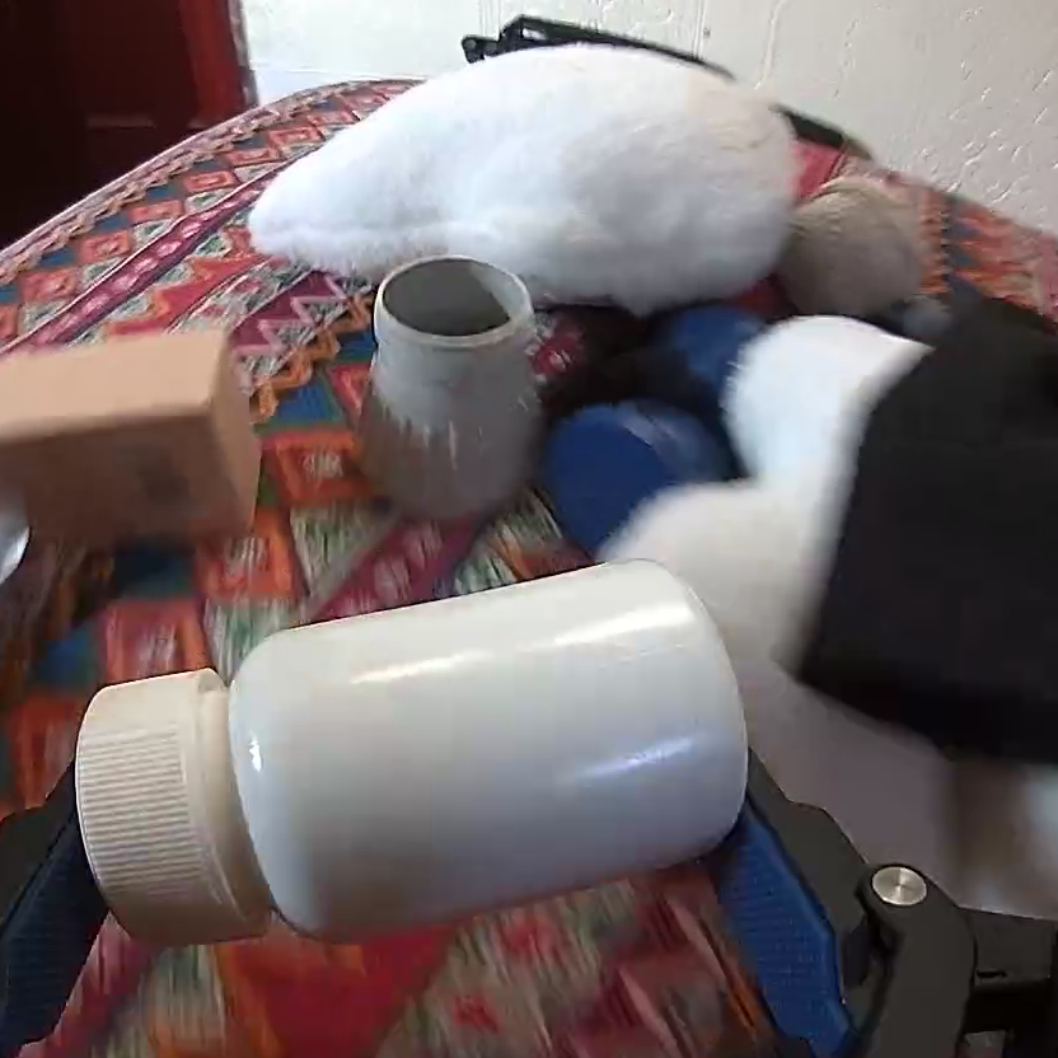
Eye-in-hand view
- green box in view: NO.
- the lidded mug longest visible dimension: Not in this picture.
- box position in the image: <78, 439>
